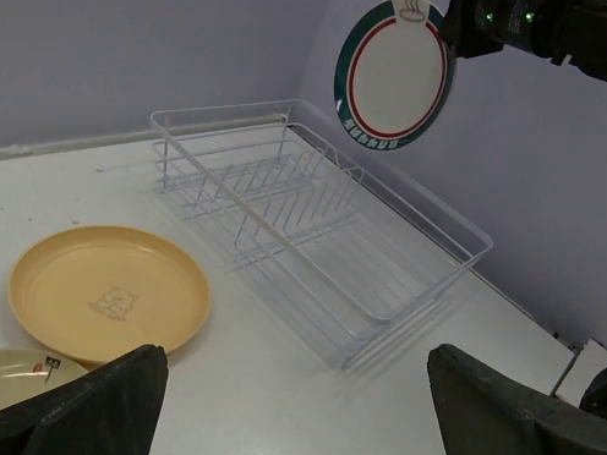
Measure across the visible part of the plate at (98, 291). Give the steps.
Real size: about 19.9 cm
Edges: (12, 310), (205, 275)
Apparent size = sqrt((205 - 12)^2 + (310 - 275)^2) = 196 px
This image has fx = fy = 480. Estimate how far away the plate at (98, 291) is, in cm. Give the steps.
Distance = focal length * real size / apparent size = 480 * 19.9 / 196 = 48.7 cm
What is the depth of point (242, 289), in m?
0.601
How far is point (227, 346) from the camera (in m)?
0.529
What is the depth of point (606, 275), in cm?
74.3
